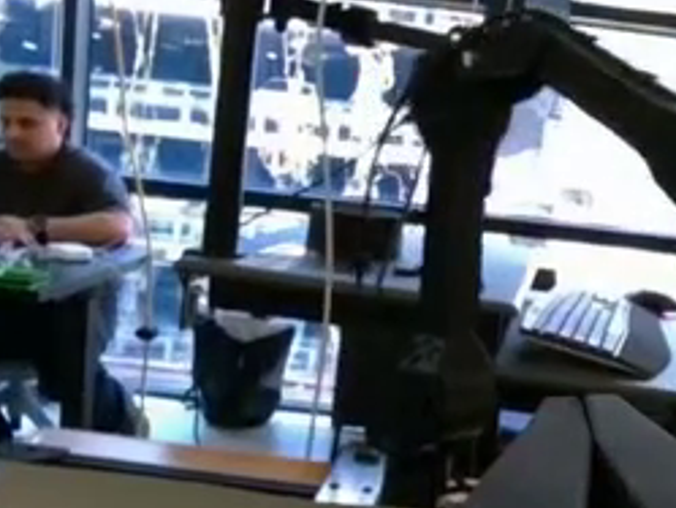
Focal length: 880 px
How far does the person at <23, 234> lie from the point of view of this shot? Use feet. Answer in a sentence. It's about 7.8ft away.
I'd like the distance from the camera to point <397, 308>. Use feet. Tell me briefly. Approximately 3.7ft.
For my depth test, please say which of point <33, 169> and point <454, 112> is the farther object. Answer in a sentence. The farther one is point <33, 169>.
camera to point <408, 465> distance pls
Use feet. Tell me briefly. About 2.4ft.
Give me the depth of point <308, 175>. Use feet. Tell me briefly. About 11.1ft from the camera.
From the camera's viewpoint, is point <120, 357> closer in than point <636, 4>? Answer yes or no. yes
What is the true 3D distance from the person at <23, 234> to point <636, 4>? Use feet. Answer in a sentence. My estimate is 7.4ft.
